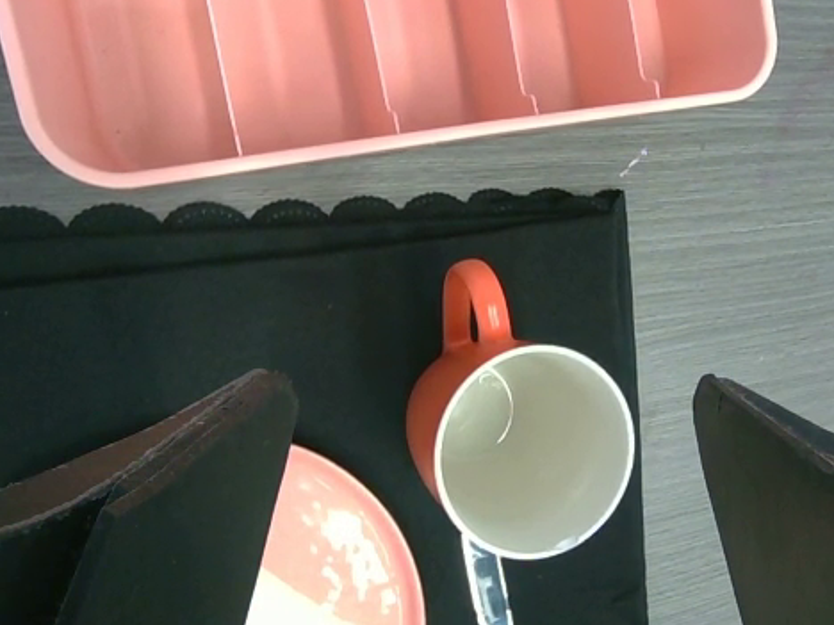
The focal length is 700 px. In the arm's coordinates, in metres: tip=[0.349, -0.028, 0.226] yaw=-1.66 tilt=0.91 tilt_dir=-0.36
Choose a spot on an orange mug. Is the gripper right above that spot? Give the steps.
Orange mug: pixel (533, 438)
Spot straight below the gripper: (361, 335)
Error right in the picture ~ 0.077 m
Error up in the picture ~ -0.050 m
Picture right, in the arm's axes = (cos(yaw), sin(yaw)) = (cos(-1.66), sin(-1.66)) = (-0.089, -0.996)
Picture up, in the arm's axes = (-sin(yaw), cos(yaw)) = (0.996, -0.089)
Move = error right * picture right + error up * picture up = 0.077 * (-0.089, -0.996) + (-0.050) * (0.996, -0.089) = (-0.057, -0.072) m
New position = tip + move = (0.349, -0.028) + (-0.057, -0.072) = (0.292, -0.100) m
Length of the move = sqrt((-0.057)**2 + (-0.072)**2) = 0.092 m
Lined up (within 0.02 m)? 0.092 >= 0.02, so no
